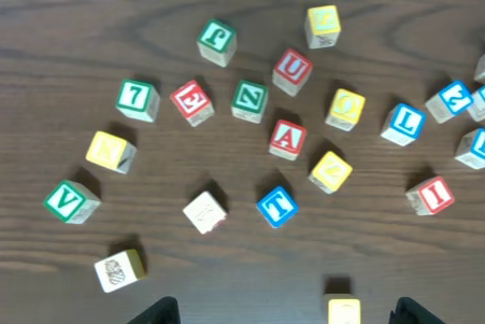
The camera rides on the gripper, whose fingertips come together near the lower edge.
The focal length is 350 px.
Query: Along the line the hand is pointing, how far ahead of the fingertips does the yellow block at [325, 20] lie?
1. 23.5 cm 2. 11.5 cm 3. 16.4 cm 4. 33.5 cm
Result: 4. 33.5 cm
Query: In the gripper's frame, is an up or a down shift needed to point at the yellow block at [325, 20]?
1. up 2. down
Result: 1. up
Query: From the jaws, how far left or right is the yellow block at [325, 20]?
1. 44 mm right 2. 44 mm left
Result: 1. 44 mm right
